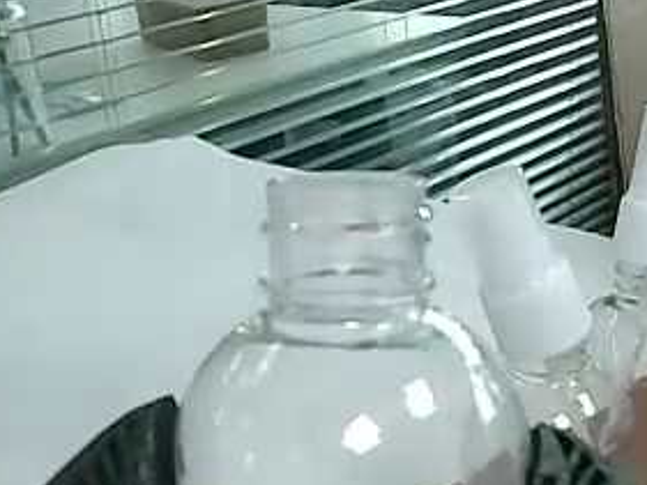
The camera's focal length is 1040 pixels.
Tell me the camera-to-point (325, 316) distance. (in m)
approx. 0.123m

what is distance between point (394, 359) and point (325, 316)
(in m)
approx. 0.010m

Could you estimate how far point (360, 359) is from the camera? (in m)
approx. 0.121m

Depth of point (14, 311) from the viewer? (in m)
approx. 0.568m

